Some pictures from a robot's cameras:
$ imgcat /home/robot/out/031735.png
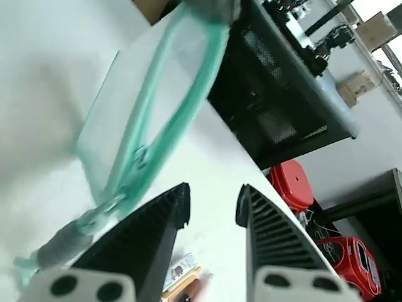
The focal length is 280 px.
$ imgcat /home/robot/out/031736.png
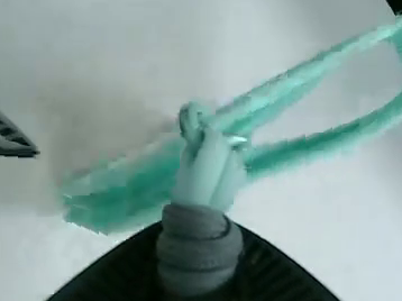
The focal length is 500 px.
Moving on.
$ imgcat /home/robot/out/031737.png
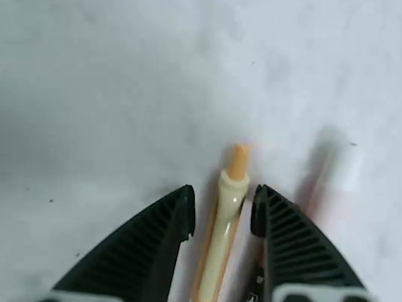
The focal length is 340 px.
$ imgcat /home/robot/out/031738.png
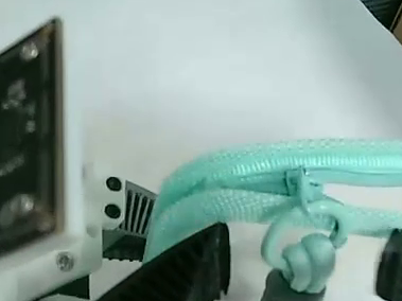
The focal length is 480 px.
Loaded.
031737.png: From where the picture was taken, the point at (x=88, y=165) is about 13.2 cm away.
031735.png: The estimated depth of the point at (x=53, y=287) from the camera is 7.1 cm.
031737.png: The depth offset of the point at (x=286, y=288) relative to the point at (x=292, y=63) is -4.1 cm.
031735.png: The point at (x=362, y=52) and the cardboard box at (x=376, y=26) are 13.5 cm apart.
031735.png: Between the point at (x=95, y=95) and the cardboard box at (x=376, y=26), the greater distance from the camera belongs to the cardboard box at (x=376, y=26).
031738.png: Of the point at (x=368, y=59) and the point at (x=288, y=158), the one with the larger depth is the point at (x=368, y=59).
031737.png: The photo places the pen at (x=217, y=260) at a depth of 14.0 cm.
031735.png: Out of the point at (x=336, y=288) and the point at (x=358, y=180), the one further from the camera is the point at (x=358, y=180).
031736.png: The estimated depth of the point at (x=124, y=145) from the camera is 35.6 cm.
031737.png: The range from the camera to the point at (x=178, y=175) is 13.3 cm.
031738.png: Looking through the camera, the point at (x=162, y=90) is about 40.8 cm away.
